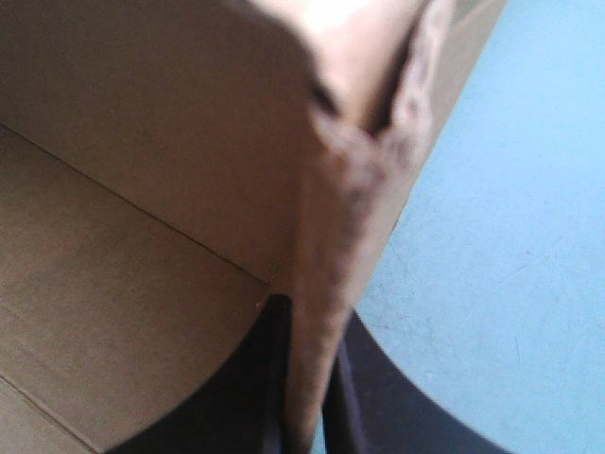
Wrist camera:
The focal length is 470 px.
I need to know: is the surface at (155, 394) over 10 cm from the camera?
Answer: yes
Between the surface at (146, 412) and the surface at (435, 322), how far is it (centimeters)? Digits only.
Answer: 14.0
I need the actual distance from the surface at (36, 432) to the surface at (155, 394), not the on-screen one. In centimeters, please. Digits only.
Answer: 4.9
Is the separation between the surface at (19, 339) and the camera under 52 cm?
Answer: yes
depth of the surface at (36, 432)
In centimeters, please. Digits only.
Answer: 19.7
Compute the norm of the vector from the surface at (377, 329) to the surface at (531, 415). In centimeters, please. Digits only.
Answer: 7.6
